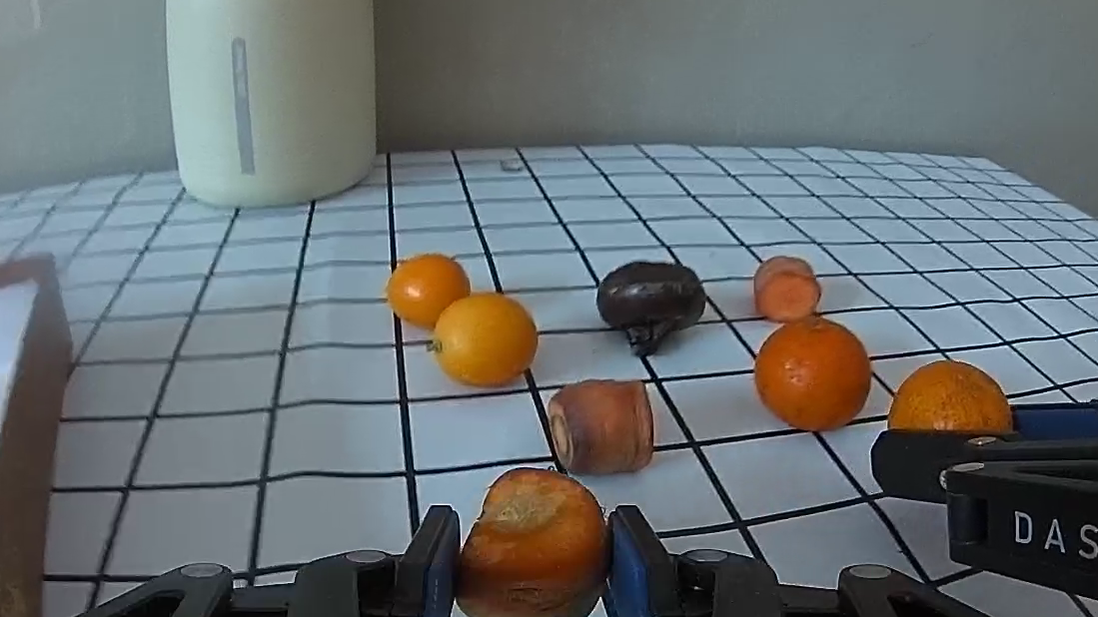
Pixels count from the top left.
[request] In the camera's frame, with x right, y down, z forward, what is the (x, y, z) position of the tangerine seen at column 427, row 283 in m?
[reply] (-0.043, -0.024, 0.295)
